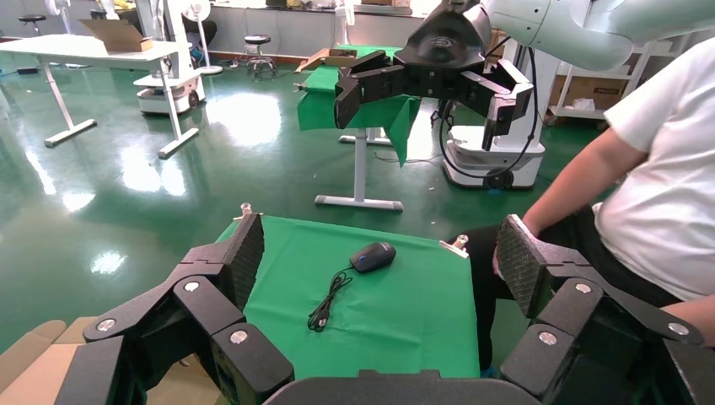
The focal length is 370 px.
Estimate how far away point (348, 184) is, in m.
2.87
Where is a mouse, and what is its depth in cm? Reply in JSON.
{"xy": [373, 257], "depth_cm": 80.1}
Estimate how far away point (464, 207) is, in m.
2.62
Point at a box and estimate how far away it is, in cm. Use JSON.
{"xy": [115, 31], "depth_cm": 266.8}
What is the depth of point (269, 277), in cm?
78.5
